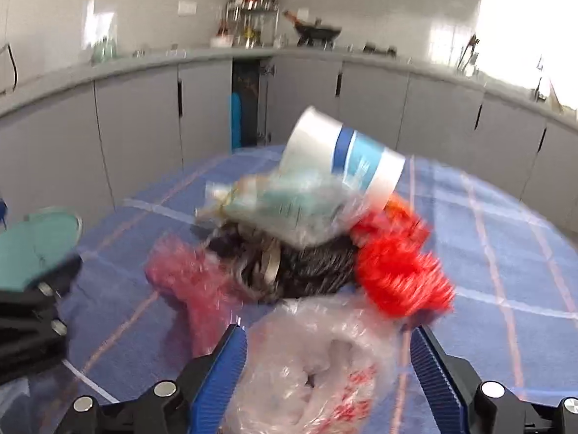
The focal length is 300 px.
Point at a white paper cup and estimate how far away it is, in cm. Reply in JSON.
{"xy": [322, 144], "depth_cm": 20.9}
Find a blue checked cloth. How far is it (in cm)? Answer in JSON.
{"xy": [535, 322], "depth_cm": 21.3}
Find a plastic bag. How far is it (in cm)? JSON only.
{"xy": [322, 357], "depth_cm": 12.6}
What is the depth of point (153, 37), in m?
1.15
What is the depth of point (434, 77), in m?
1.36
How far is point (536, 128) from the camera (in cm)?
132.1
